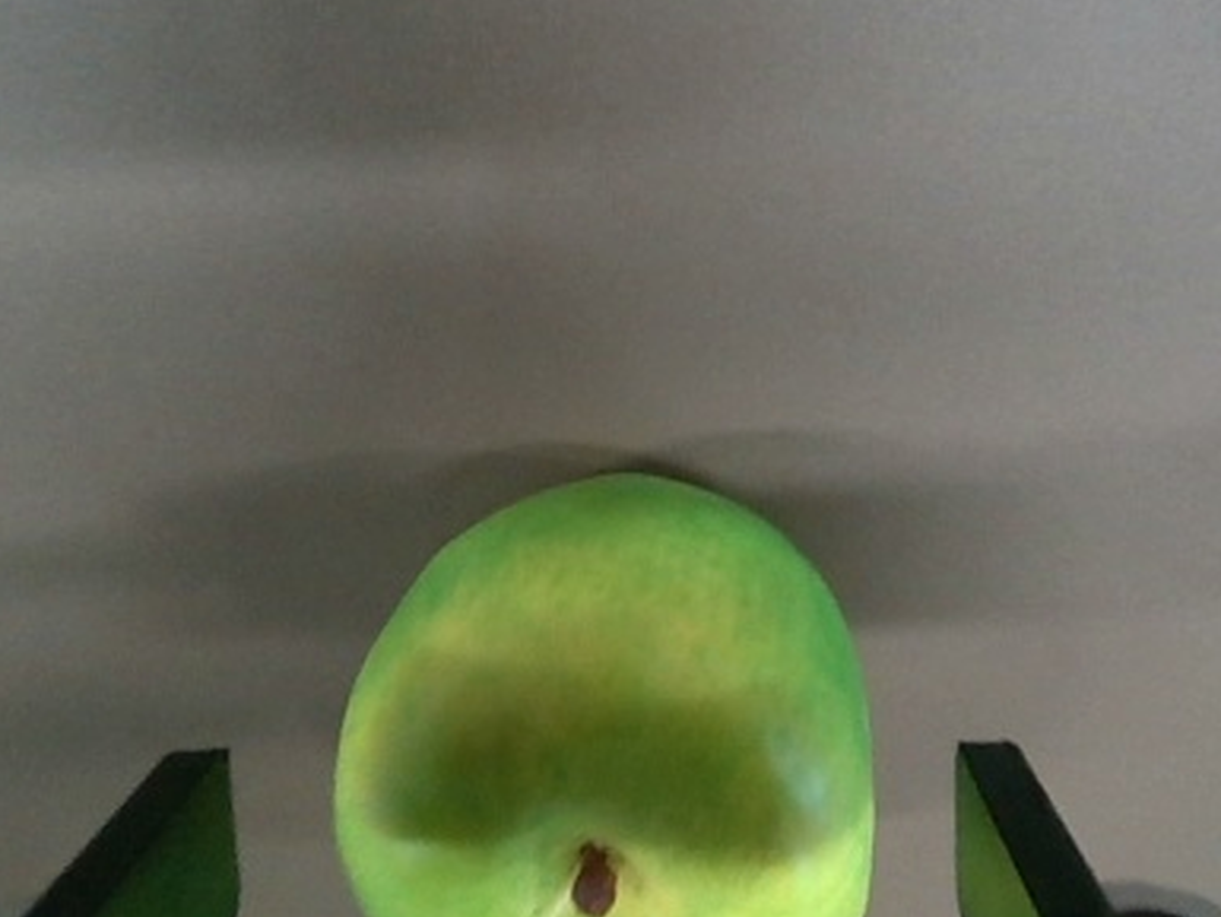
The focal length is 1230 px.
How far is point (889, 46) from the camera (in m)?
0.183
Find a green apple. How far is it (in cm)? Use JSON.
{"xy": [600, 791], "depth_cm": 16.6}
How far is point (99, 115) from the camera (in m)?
0.187
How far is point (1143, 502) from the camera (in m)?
0.212
